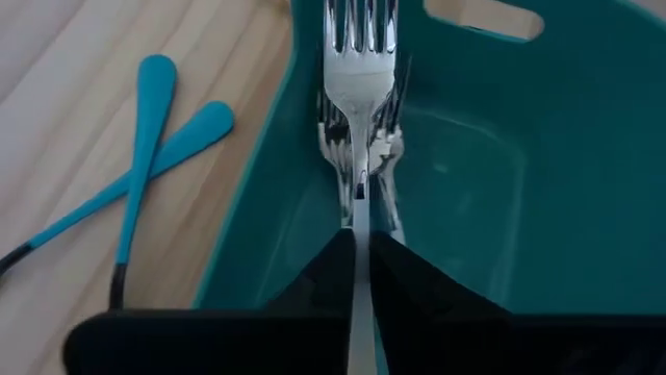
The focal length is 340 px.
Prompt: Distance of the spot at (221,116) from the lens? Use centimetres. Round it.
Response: About 18cm.

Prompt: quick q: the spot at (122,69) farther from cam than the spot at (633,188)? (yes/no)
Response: Yes.

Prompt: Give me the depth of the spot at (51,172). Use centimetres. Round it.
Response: About 17cm.

